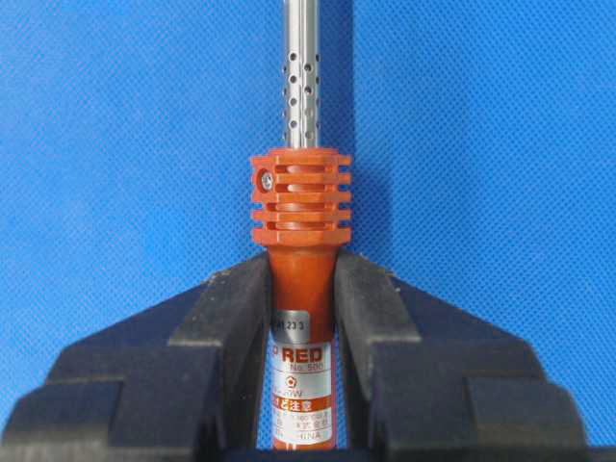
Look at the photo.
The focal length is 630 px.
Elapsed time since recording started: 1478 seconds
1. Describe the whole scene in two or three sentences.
A soldering iron with an orange-red handle and a perforated metal shaft lies on a blue textured surface. Dark gripper fingers reach in from the bottom of the view on either side of the handle. A printed label with Japanese text is visible on the lower part of the handle.
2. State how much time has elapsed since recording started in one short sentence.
1478 seconds have elapsed since recording started.
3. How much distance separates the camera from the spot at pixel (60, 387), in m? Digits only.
0.075
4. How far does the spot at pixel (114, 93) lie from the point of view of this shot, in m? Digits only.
0.152
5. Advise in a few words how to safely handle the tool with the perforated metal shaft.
Grip the handle, avoid the metal.
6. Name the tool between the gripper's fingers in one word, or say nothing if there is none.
Iron
